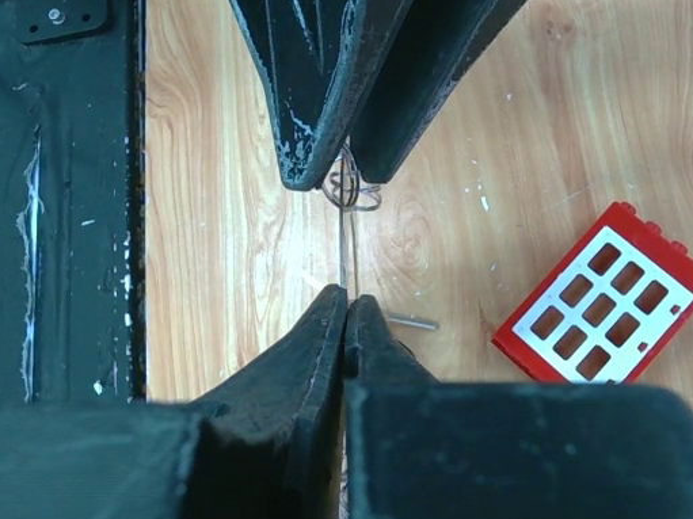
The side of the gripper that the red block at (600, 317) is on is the right.
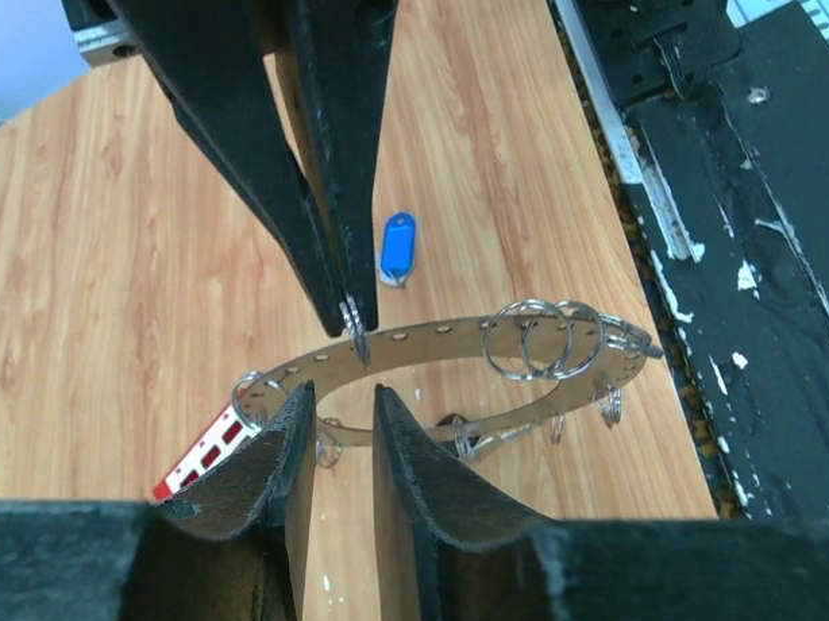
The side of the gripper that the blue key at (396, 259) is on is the right.
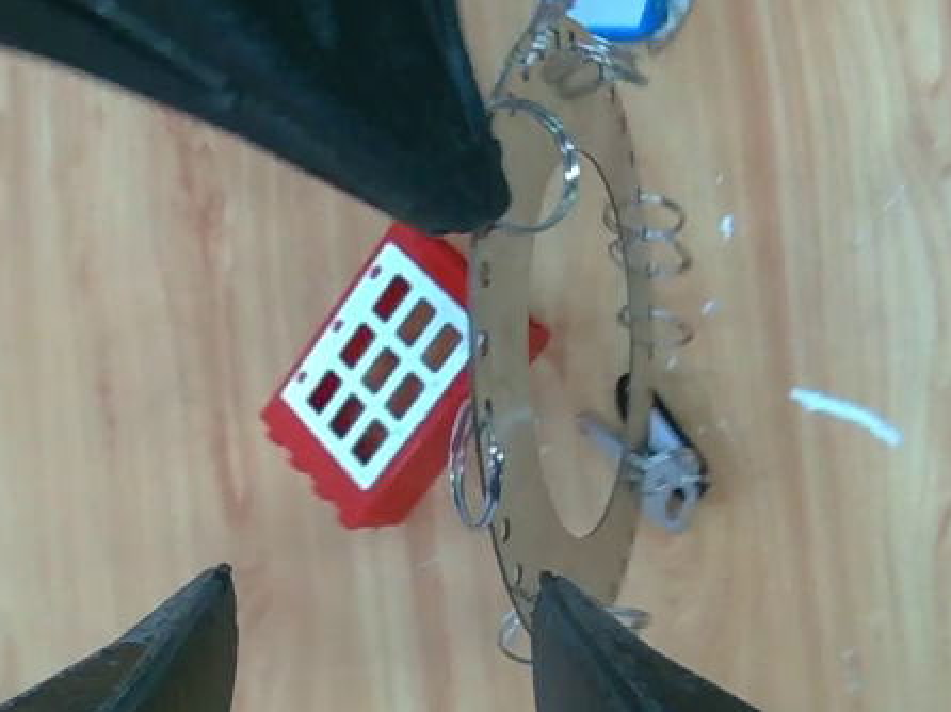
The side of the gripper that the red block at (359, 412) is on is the left.
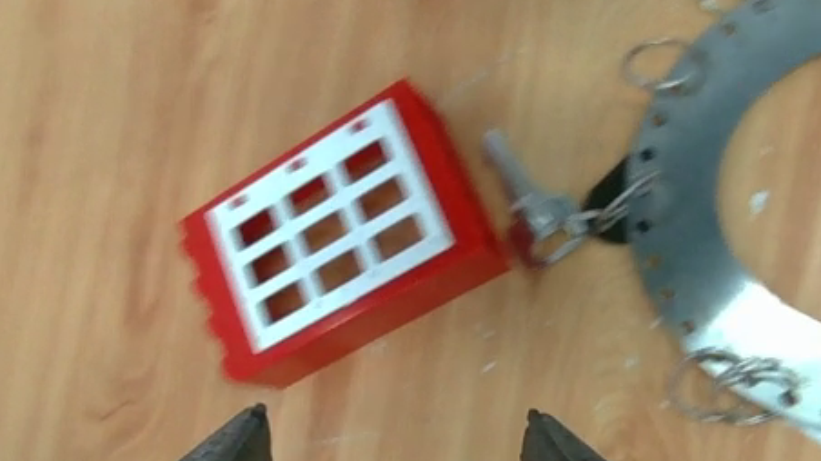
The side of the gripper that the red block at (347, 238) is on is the left.
